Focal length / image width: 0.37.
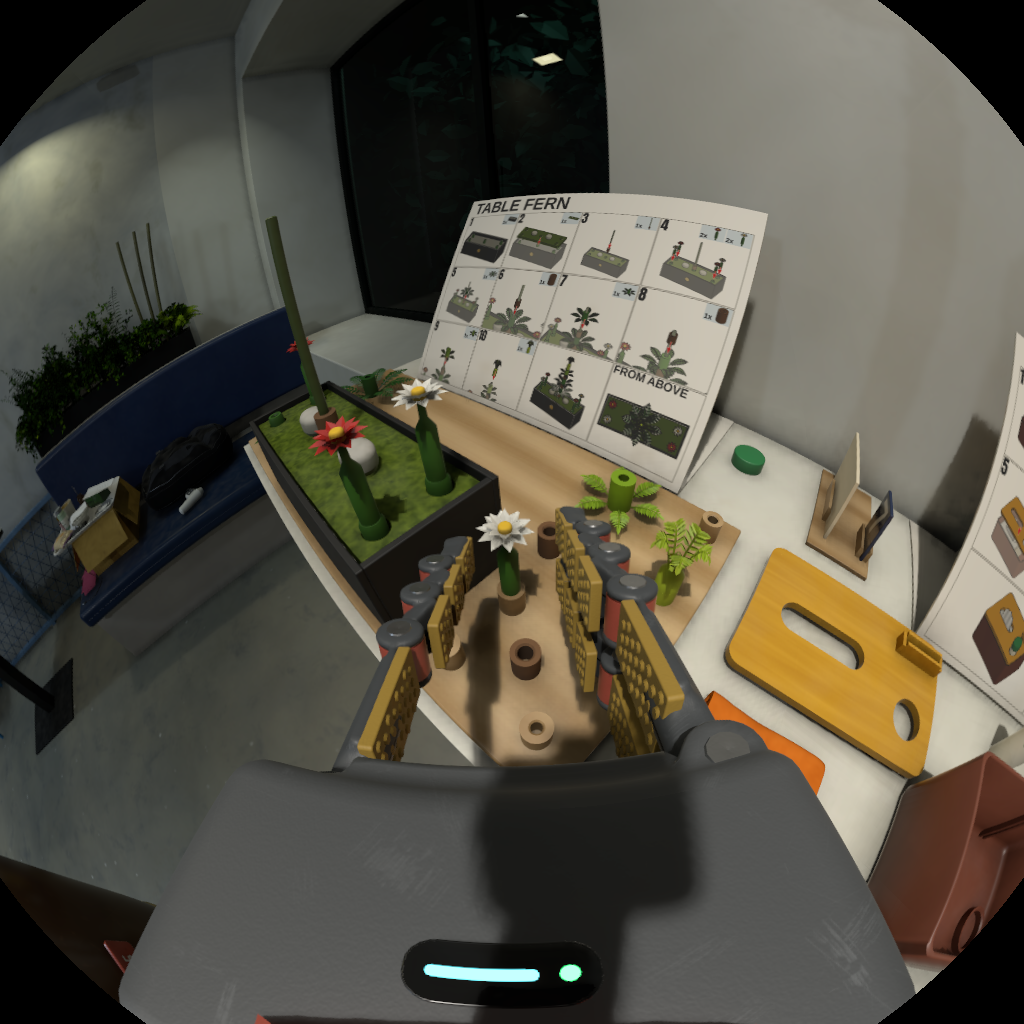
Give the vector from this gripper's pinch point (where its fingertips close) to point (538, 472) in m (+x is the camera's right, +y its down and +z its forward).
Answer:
(0.024, -0.062, 0.185)

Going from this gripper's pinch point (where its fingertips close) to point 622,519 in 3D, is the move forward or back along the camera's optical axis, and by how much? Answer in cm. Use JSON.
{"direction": "forward", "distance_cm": 11.8}

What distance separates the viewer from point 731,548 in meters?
0.27

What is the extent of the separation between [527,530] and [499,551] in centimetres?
2.3

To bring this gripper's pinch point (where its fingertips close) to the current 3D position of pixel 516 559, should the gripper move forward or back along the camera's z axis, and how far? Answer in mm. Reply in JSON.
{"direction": "forward", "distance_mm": 44}

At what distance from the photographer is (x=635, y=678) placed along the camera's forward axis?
3.04 inches

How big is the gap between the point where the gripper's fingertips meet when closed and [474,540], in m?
0.07

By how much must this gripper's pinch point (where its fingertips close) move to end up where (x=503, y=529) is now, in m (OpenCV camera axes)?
(-0.005, -0.017, 0.028)

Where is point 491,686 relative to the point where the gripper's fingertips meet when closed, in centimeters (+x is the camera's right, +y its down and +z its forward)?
(-1.3, 7.8, 4.2)

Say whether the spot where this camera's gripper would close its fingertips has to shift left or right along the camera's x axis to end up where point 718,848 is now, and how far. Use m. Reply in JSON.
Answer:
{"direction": "right", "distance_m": 0.023}

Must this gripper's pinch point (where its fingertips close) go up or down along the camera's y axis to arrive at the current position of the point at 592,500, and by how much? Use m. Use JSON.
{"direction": "up", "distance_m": 0.035}

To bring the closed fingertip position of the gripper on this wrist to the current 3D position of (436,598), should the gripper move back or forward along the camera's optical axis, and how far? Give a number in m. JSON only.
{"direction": "back", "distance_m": 0.039}

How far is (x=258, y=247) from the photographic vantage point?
1.39m

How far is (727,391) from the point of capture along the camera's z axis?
0.42 meters

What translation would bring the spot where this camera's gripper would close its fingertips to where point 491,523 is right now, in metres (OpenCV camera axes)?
(-0.012, -0.020, 0.032)

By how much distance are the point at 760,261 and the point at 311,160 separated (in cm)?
225.6

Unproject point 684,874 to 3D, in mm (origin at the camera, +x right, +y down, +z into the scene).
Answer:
(19, 40, 25)

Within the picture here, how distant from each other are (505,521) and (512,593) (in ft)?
0.18

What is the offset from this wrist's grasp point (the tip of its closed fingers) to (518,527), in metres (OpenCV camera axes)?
(0.002, -0.018, 0.029)

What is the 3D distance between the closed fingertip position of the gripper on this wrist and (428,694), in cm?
10.7
